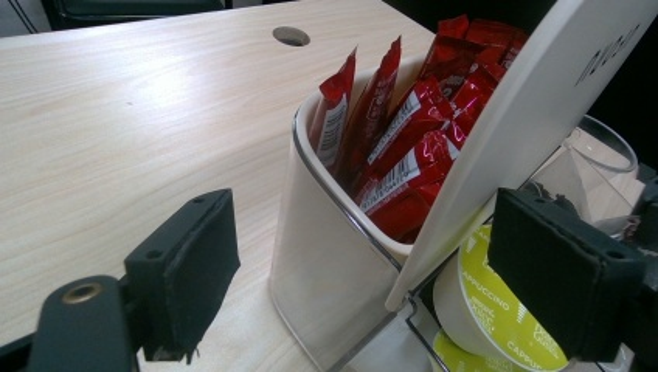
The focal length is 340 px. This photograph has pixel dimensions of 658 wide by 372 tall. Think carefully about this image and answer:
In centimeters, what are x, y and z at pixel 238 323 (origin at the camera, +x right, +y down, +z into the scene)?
(-5.5, 8.3, 20.3)

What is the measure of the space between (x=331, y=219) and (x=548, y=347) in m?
0.089

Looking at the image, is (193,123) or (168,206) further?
(193,123)

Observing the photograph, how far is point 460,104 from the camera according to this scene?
15.4 centimetres

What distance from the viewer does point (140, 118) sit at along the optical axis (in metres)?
0.287

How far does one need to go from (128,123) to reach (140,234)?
111 mm

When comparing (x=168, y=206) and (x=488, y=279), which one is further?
(x=168, y=206)

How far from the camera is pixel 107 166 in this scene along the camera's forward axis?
0.819ft

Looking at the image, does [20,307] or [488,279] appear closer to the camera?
[488,279]

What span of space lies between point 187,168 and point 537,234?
0.822 ft

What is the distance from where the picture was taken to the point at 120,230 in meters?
0.221

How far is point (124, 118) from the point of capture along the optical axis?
0.927ft

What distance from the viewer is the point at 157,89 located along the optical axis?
315 millimetres

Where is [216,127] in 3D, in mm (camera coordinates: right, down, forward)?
(-101, -52, 301)

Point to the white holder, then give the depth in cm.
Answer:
(326, 262), 13.2 cm

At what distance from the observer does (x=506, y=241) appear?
0.273 ft

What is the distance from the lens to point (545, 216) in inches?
2.86

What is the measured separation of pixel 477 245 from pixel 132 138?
26.6 cm
